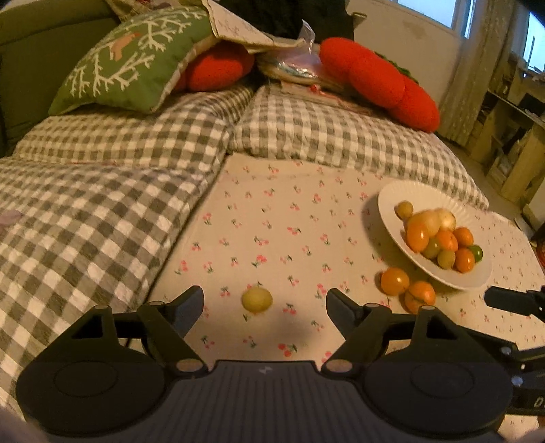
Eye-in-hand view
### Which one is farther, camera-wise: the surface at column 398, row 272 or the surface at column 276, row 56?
Between the surface at column 398, row 272 and the surface at column 276, row 56, the one lying at greater depth is the surface at column 276, row 56.

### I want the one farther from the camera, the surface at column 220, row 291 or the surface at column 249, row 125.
Between the surface at column 220, row 291 and the surface at column 249, row 125, the one lying at greater depth is the surface at column 249, row 125.

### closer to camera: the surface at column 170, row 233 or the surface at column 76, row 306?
Out of the surface at column 170, row 233 and the surface at column 76, row 306, closest to the camera is the surface at column 76, row 306.

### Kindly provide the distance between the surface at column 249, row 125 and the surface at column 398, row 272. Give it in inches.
Straight-line distance, the surface at column 249, row 125 to the surface at column 398, row 272: 12.8 in.

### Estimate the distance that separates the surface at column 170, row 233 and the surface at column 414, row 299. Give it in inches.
The surface at column 170, row 233 and the surface at column 414, row 299 are 10.9 in apart.

